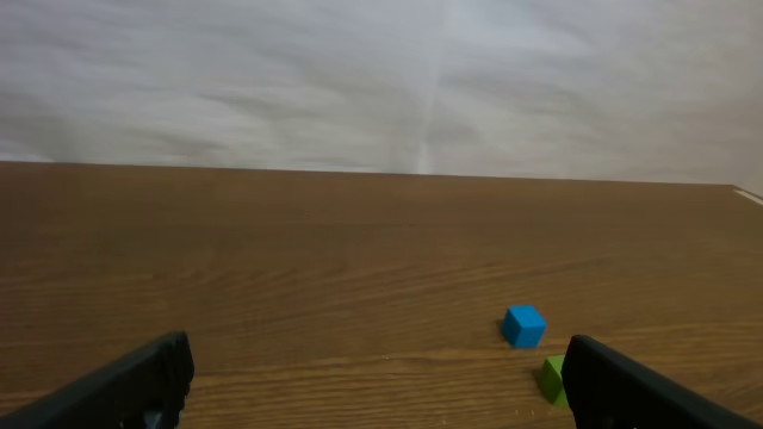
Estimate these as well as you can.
Q: Would the green cube at (x=552, y=387) remain out ahead of the end effector after it moves 360 millimetres forward?
1. No
2. Yes
A: 1. No
Q: Given the wrist camera frame, should the end effector be moved up or down to point directly at the green cube at (x=552, y=387)?
1. down
2. up
A: 1. down
Q: Right or left: which way to slide the gripper toward the green cube at (x=552, y=387)?
1. left
2. right
A: 2. right
